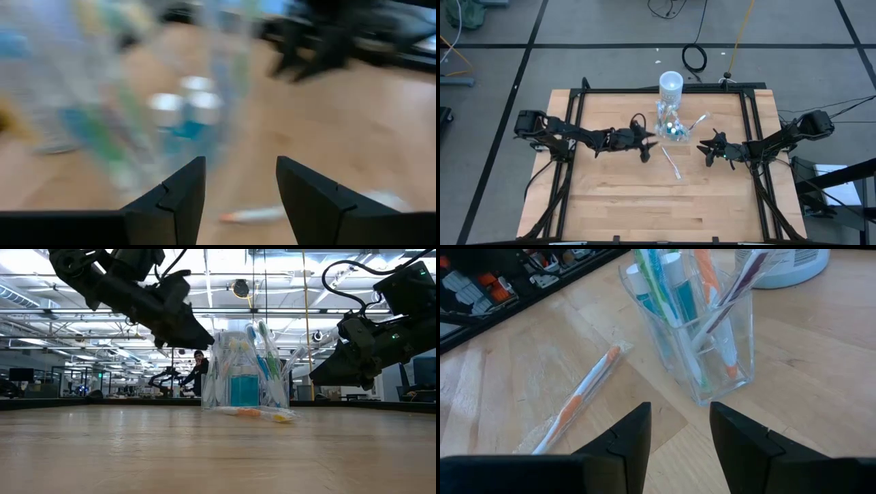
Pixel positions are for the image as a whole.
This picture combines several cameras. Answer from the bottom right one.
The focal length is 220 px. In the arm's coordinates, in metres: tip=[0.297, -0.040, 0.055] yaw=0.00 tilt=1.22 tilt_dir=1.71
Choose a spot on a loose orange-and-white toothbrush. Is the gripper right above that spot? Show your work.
Loose orange-and-white toothbrush: at (580, 400)
Where the gripper would land: (707, 464)
Offset right in the image ≈ -0.117 m
Offset up in the image ≈ 0.081 m
Image right, in the arm's axes = (cos(yaw), sin(yaw)) = (cos(0.00), sin(0.00)) = (1.000, 0.000)
Image up, in the arm's axes = (-sin(yaw), cos(yaw)) = (0.000, 1.000)
Move = offset right · image right + offset up · image up = -0.117 · (1.000, 0.000) + 0.081 · (0.000, 1.000) = (-0.117, 0.081) m
New position = tip + move = (0.297, -0.040) + (-0.117, 0.081) = (0.180, 0.041) m
Length of the move = √((-0.117)² + 0.081²) = 0.142 m
Lined up (within 0.02 m)? 0.142 ≥ 0.02, so no
